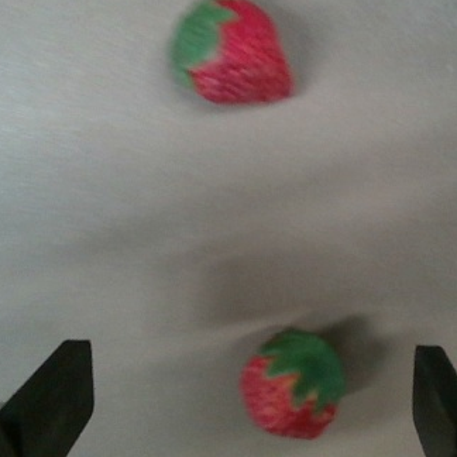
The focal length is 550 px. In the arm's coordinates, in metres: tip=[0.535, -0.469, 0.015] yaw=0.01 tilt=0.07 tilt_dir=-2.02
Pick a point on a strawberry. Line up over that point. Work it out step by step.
Strawberry: at (292, 384)
Where the gripper would land: (253, 376)
Gap right in the picture ~ 0.012 m
Gap up in the picture ~ 0.000 m
Picture right, in the arm's axes = (cos(yaw), sin(yaw)) = (cos(0.01), sin(0.01)) = (1.000, 0.010)
Picture up, in the arm's axes = (-sin(yaw), cos(yaw)) = (-0.010, 1.000)
Move = gap right * picture right + gap up * picture up = 0.012 * (1.000, 0.010) + 0.000 * (-0.010, 1.000) = (0.012, 0.000) m
New position = tip + move = (0.535, -0.469) + (0.012, 0.000) = (0.547, -0.469) m
Distance to move = sqrt(0.012**2 + 0.000**2) = 0.012 m
Lined up before the move (within 0.02 m)? 0.012 < 0.02, so yes
